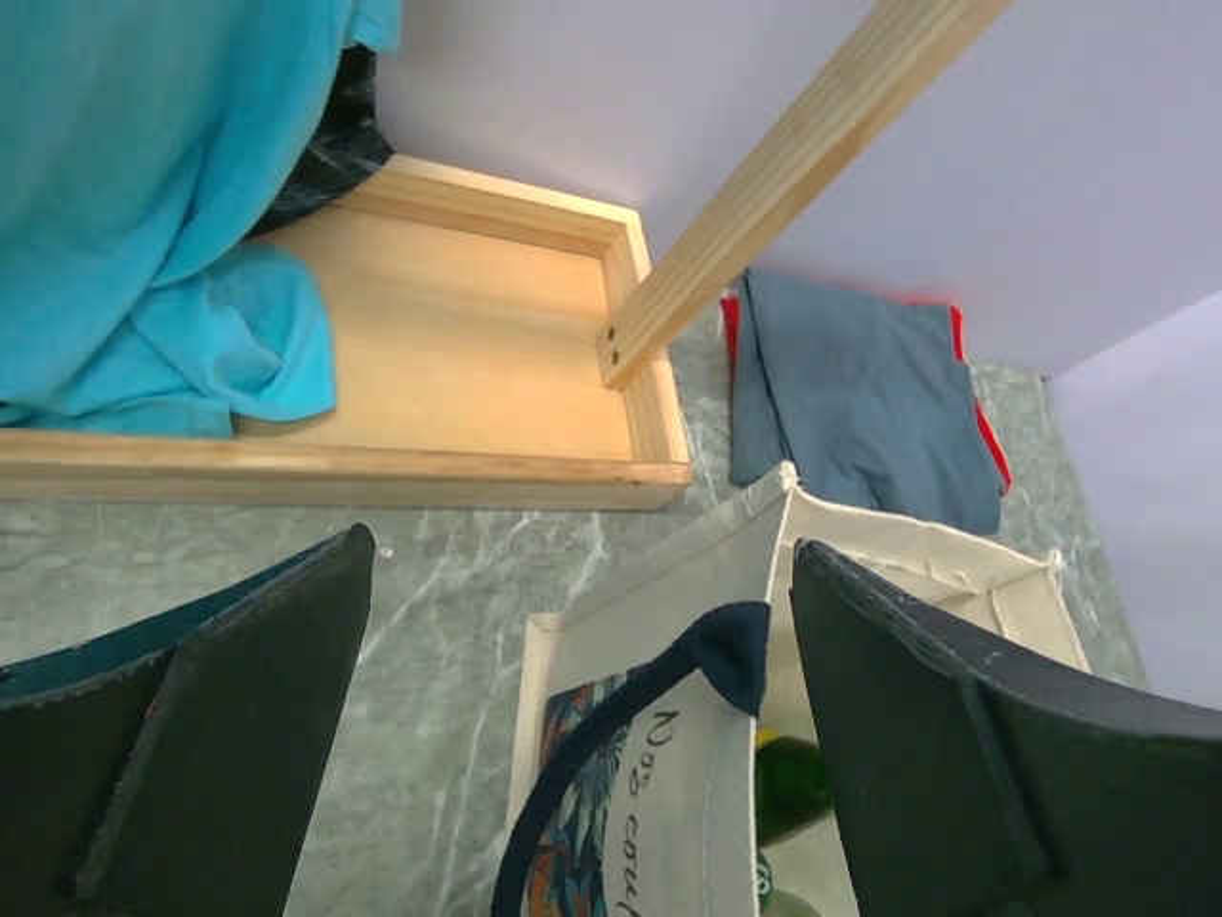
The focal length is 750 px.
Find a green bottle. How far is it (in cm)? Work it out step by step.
Location: (791, 778)
Edges: (793, 738), (793, 835)
Size in the image = 835 − 738 = 97 px
Physical size ≈ 4.8 cm
Depth = focal length × physical size ÷ size in the image = 750 × 4.8 ÷ 97 = 37.1 cm
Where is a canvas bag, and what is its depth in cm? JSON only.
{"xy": [617, 851], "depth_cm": 27.7}
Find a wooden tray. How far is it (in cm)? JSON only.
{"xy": [472, 287], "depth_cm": 55.2}
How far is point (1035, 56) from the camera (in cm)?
51.0
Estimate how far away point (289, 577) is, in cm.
11.7
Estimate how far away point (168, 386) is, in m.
0.399
